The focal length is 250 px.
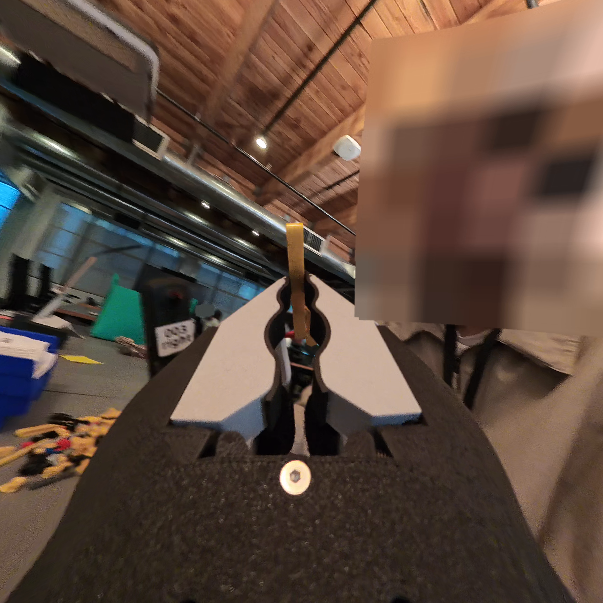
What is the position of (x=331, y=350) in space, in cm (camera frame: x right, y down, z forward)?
(1.0, 1.6, 8.5)

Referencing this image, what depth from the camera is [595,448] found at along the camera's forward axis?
0.737 ft

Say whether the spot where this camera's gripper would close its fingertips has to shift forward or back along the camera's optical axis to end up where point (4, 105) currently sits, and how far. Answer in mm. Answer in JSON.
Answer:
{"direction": "forward", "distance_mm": 3501}

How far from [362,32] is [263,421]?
2.983 m

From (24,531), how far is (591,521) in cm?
47.9

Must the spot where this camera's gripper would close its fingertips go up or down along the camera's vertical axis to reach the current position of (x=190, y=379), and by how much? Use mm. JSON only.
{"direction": "down", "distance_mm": 37}

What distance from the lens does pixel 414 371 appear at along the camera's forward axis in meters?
0.078

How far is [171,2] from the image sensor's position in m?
2.199

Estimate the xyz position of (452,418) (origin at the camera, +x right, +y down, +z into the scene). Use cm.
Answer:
(3.8, 3.0, 6.5)

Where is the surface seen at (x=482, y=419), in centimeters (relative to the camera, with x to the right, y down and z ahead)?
(21.5, 14.0, 30.1)

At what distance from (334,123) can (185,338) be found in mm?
3396

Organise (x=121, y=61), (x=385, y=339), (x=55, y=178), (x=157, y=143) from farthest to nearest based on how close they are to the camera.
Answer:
(x=55, y=178) → (x=157, y=143) → (x=121, y=61) → (x=385, y=339)

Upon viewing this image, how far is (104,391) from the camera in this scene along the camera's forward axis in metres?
0.575

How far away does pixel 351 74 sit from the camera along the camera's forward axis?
2.353m

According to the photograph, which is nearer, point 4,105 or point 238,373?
point 238,373

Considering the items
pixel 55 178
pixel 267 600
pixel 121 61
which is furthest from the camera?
pixel 55 178

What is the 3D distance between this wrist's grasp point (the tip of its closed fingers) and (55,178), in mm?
6882

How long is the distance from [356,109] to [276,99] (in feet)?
2.931

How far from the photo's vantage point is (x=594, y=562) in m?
0.205

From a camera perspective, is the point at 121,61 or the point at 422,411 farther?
the point at 121,61

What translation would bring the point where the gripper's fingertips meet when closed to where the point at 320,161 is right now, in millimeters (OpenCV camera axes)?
(229, -1645, 2848)

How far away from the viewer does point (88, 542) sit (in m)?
0.044

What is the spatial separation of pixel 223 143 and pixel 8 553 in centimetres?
434.8

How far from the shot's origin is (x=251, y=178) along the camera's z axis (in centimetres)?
430.0

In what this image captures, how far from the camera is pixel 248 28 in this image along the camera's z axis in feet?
6.261

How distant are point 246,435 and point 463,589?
5.1 cm

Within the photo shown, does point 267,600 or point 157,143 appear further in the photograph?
point 157,143
